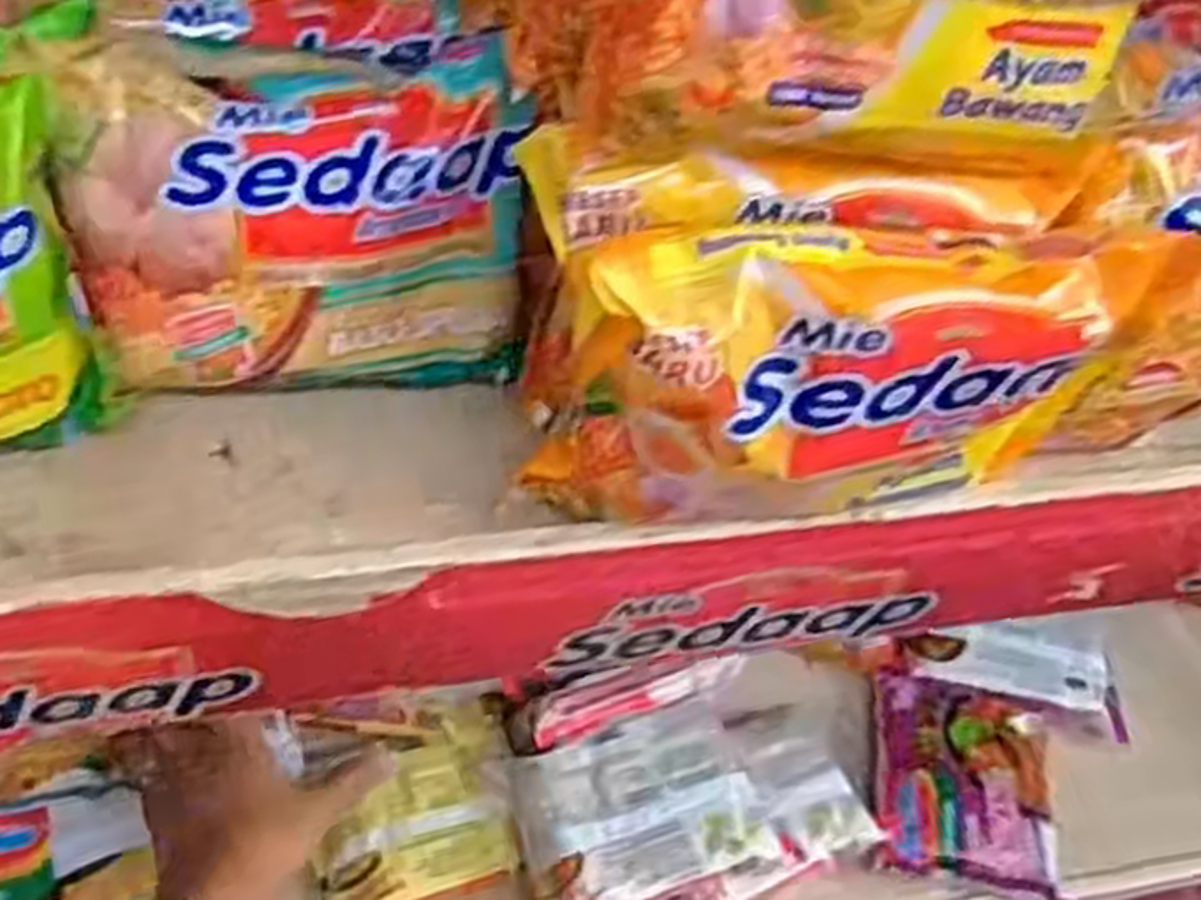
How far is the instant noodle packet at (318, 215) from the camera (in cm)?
35.0
